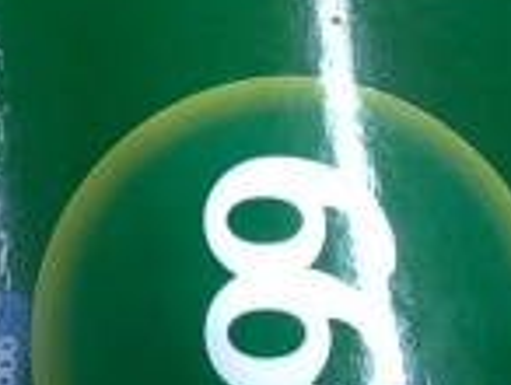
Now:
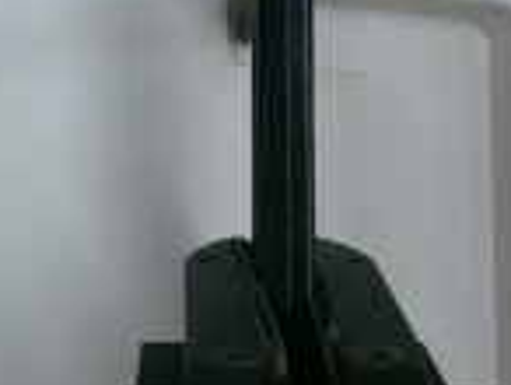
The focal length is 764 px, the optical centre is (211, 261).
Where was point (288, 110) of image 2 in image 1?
moved
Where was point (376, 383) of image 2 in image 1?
on the gripper
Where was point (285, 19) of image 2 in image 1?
moved
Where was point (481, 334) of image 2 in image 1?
out of view
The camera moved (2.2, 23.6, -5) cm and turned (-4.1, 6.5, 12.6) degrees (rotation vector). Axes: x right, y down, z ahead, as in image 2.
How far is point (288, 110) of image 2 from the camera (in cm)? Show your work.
Same point in image 1: it moved, so can't triangulate
Depth by eye ≈ 9.4 cm
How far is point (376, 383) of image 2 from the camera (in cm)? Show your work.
Same point in image 1: it moves with the camera, so can't triangulate
Depth by eye ≈ 7.7 cm
